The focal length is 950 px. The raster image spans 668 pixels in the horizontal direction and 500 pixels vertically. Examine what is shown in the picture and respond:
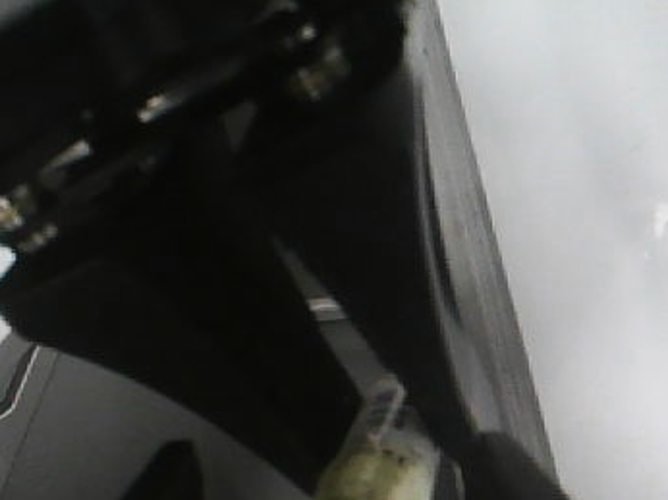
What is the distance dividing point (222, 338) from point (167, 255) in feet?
0.053

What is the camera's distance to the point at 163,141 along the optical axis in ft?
0.396

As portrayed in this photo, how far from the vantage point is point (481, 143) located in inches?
12.42

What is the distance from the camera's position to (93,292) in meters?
0.127

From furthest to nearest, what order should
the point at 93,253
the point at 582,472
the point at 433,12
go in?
1. the point at 433,12
2. the point at 582,472
3. the point at 93,253

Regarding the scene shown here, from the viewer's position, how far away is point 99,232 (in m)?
0.125

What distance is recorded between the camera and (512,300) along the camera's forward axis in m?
0.284

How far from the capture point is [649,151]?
30.6cm

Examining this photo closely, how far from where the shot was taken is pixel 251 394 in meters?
0.143

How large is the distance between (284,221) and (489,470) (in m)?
0.039

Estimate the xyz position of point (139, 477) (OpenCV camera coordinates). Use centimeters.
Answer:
(-2.0, 2.4, 10.0)

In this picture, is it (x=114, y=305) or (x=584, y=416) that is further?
(x=584, y=416)

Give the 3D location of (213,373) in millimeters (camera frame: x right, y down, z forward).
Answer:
(-18, 18, 140)

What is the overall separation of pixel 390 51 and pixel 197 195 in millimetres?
39

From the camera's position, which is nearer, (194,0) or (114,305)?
(194,0)

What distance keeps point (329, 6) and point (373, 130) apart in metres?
0.016

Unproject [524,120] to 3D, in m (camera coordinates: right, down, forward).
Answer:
(0.063, -0.043, 0.317)

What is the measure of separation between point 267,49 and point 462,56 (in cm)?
23.5

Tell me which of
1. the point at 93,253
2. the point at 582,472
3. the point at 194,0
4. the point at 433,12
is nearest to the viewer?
the point at 194,0

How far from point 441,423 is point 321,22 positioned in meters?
0.062

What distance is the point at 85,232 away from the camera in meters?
0.125

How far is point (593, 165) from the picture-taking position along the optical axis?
30.4 centimetres

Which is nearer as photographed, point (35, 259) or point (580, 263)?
point (35, 259)
